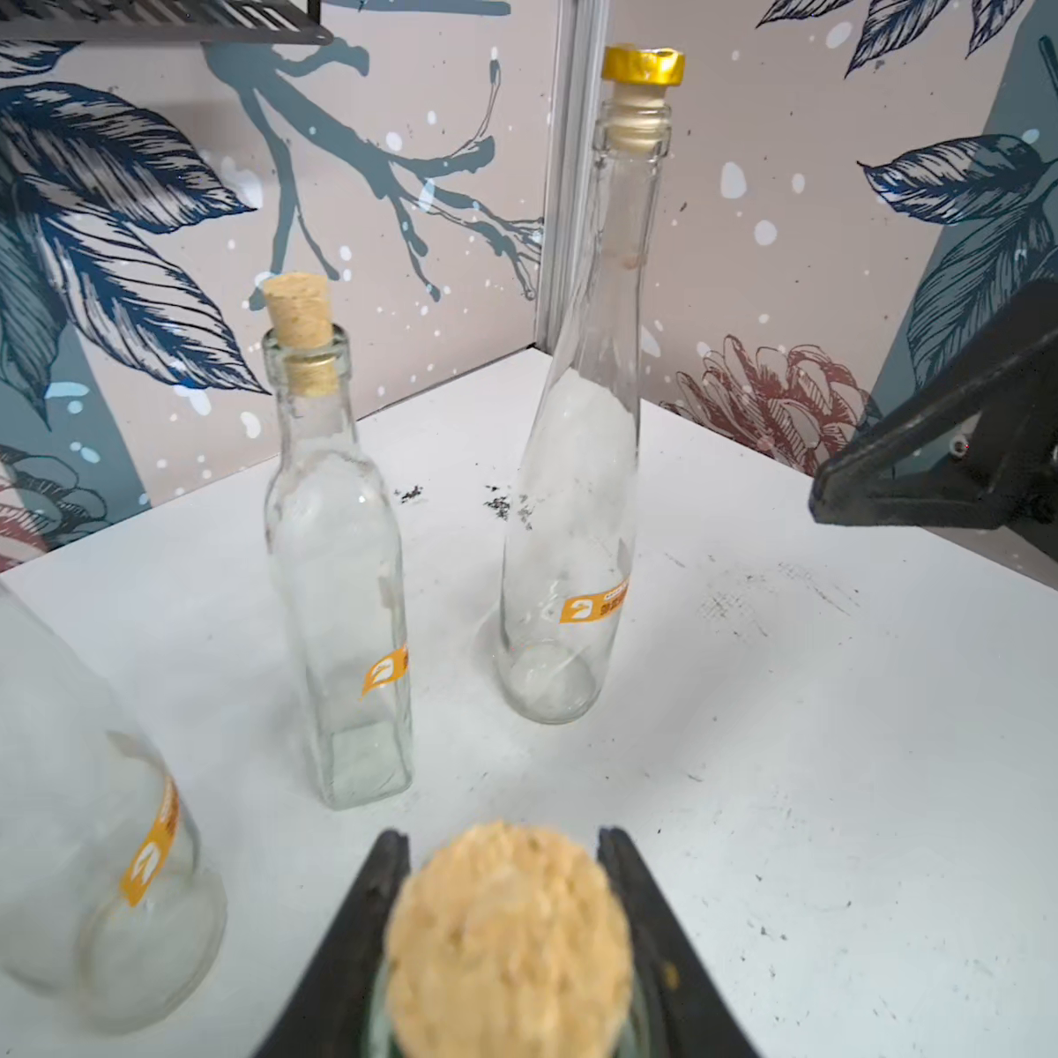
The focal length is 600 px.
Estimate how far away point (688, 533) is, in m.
0.553
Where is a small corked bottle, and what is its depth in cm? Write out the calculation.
Location: (336, 553)
Opposite edges: (269, 550), (396, 524)
Size in pixels = √((396 - 269)² + (550 - 524)²) = 130 px
Real size ≈ 5.1 cm
Distance = focal length · real size / size in pixels = 600 · 5.1 / 130 = 23.5 cm
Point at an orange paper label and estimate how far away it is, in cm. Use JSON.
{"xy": [389, 670], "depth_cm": 28.3}
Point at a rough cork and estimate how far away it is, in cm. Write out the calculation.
Location: (547, 953)
Opposite edges: (386, 940), (629, 940)
Size in pixels = 629 - 386 = 243 px
Real size ≈ 2.9 cm
Distance = focal length · real size / size in pixels = 600 · 2.9 / 243 = 7.2 cm
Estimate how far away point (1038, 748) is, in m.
0.401
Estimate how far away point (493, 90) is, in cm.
65.6
